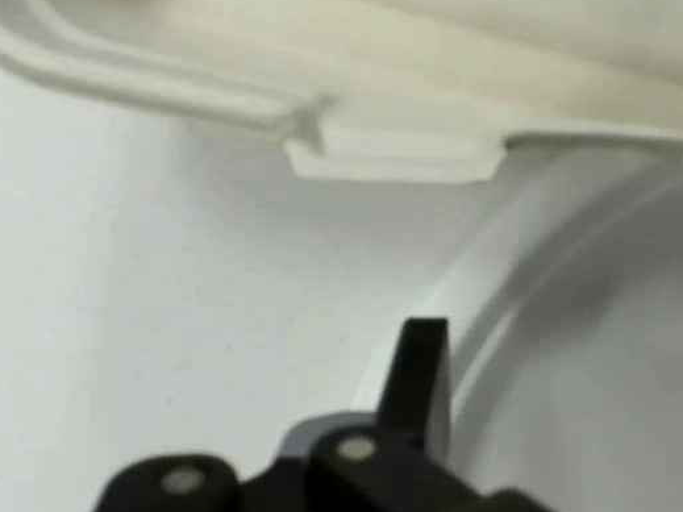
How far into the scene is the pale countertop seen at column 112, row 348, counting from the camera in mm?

206

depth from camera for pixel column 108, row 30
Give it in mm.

179

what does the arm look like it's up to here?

probably reaching for tabletop containers

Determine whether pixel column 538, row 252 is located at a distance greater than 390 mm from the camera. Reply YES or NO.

NO.

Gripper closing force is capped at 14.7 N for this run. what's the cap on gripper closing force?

The closing force is capped at 14.7 N.

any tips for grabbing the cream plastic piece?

grip its edge or tab gently

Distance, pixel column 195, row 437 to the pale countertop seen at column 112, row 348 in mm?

24

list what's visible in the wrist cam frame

black gripper, cream plastic container or lid, round whitish dish, white surface

